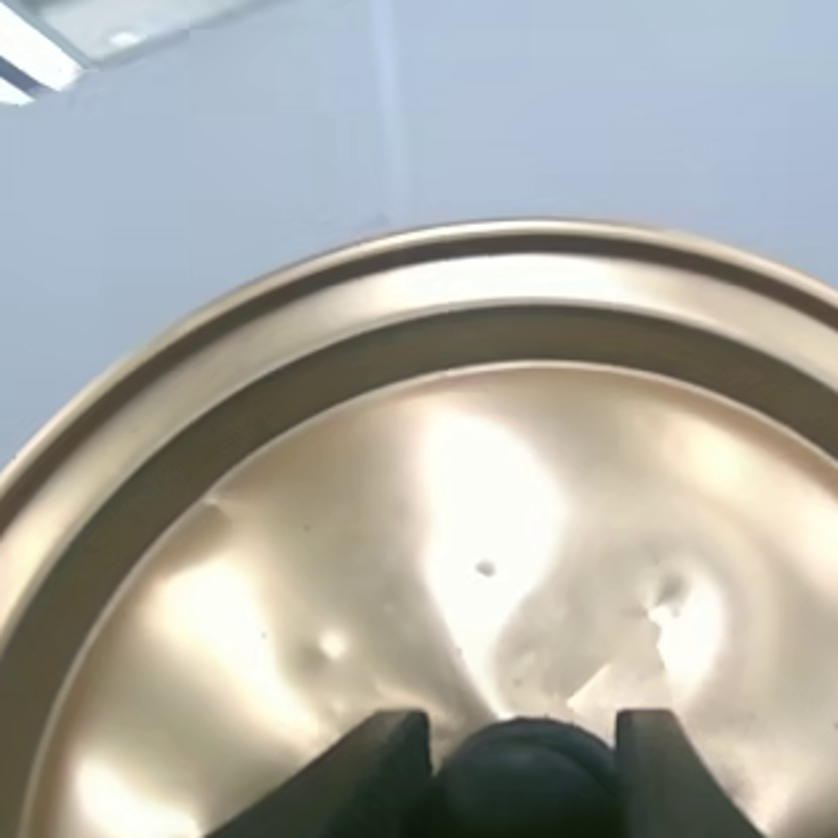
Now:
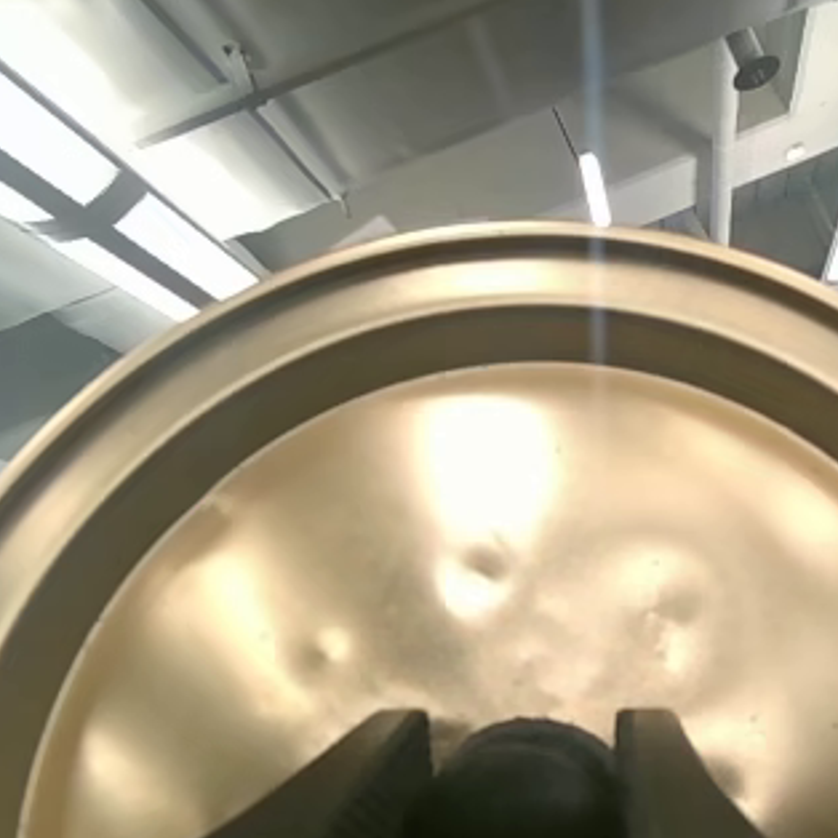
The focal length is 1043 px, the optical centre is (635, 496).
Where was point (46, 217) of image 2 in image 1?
out of view
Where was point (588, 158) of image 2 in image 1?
out of view
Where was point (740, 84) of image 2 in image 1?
out of view
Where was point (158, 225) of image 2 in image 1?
out of view
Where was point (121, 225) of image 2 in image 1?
out of view
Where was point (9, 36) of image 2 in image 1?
out of view
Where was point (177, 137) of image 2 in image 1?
out of view
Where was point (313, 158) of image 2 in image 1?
out of view
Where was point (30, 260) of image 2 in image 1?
out of view
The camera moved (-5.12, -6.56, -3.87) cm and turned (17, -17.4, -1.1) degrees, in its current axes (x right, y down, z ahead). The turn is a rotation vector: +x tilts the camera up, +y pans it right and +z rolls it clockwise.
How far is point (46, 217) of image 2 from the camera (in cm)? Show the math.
In image 1: out of view, so can't triangulate
Depth by eye ~ 133.3 cm
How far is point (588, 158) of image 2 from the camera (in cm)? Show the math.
In image 1: out of view, so can't triangulate
Depth by eye ~ 286.8 cm
